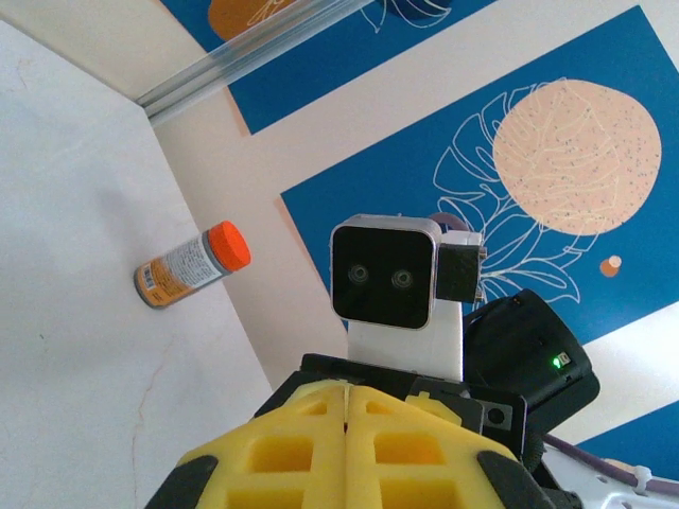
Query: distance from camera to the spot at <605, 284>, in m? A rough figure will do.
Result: 0.62 meters
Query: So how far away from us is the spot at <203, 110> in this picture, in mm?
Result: 705 millimeters
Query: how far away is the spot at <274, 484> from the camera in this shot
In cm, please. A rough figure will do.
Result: 6 centimeters
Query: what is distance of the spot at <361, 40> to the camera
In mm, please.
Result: 676 millimeters
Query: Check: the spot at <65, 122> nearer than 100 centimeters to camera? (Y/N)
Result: Y
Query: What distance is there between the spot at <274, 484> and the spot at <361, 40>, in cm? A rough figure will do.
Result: 72 centimeters
